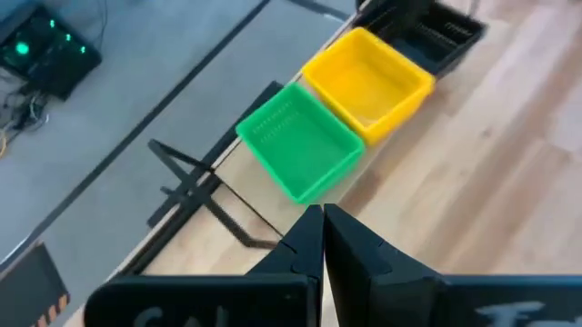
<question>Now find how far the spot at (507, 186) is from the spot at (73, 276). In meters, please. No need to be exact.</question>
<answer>approx 1.98 m</answer>
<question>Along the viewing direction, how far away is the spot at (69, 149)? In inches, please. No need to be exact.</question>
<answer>The spot at (69, 149) sits about 80 in away.</answer>
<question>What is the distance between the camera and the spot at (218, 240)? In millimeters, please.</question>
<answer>It's roughly 492 mm from the lens.</answer>
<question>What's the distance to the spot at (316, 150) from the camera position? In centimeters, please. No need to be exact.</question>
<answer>I'd estimate 45 cm.</answer>
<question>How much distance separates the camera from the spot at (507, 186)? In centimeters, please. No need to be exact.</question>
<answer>Somewhere near 41 cm.</answer>
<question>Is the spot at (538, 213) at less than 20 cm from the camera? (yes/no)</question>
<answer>no</answer>
